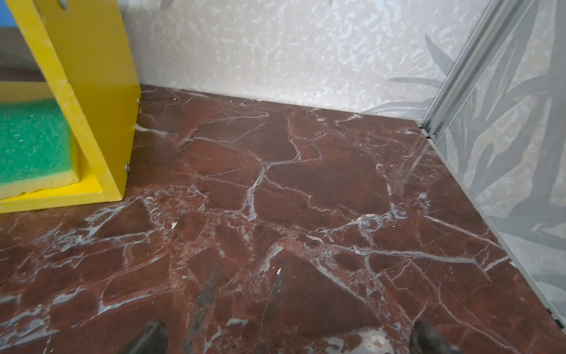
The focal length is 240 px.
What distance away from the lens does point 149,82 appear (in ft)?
1.373

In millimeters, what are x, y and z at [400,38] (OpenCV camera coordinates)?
(186, -203, 395)

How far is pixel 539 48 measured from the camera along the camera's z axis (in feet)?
1.040

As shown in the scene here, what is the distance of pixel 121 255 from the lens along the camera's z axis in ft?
0.631

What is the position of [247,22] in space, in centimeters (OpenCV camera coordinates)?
(-5.2, -21.3, 37.5)

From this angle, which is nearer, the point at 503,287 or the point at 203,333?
the point at 203,333

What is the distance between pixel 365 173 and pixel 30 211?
1.109 ft

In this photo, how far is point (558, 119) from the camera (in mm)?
288

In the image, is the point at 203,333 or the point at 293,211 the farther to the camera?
the point at 293,211

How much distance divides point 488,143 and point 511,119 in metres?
0.040

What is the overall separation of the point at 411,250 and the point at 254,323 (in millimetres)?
165

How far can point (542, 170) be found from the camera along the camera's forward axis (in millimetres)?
295

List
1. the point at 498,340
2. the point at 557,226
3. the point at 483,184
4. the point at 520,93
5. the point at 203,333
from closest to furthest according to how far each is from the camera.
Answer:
1. the point at 203,333
2. the point at 498,340
3. the point at 557,226
4. the point at 520,93
5. the point at 483,184

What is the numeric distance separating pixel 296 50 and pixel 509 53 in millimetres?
305

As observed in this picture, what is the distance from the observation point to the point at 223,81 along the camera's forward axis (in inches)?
16.72

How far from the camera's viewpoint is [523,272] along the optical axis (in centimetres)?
24.3

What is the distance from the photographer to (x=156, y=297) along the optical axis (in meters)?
0.174

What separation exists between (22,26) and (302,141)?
10.40 inches

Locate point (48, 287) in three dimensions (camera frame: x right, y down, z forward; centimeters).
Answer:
(-16.7, 7.4, 16.9)

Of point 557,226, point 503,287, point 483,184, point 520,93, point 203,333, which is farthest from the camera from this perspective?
point 483,184

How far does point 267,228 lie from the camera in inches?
9.05

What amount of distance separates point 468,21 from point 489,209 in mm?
266

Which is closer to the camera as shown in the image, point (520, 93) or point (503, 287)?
point (503, 287)
